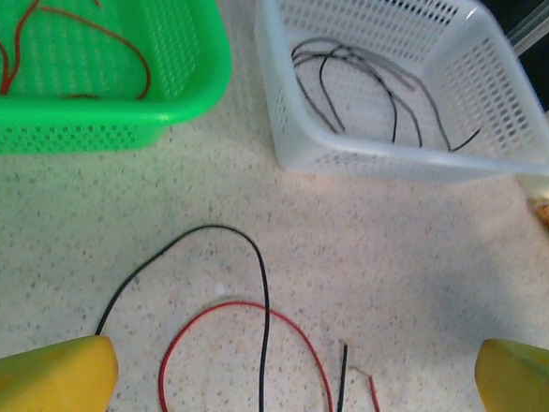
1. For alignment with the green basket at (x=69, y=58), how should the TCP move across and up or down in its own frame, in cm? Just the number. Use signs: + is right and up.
-19.3, 5.9
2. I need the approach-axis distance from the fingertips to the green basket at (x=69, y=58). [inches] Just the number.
10.5
